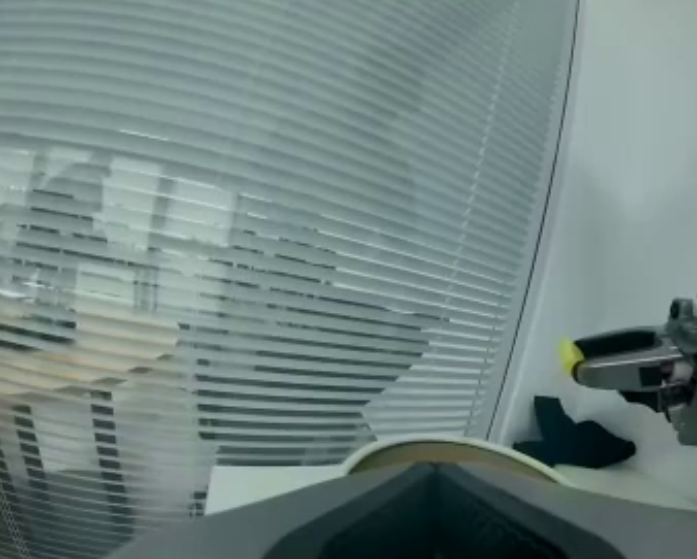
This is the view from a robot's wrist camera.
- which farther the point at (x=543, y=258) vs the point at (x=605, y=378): The point at (x=543, y=258).
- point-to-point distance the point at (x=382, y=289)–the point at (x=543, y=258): 39.6 centimeters.
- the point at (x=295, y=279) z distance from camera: 46.8 centimeters.
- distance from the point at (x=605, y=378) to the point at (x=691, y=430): 10.3 centimeters.
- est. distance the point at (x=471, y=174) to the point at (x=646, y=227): 41.2 centimeters.
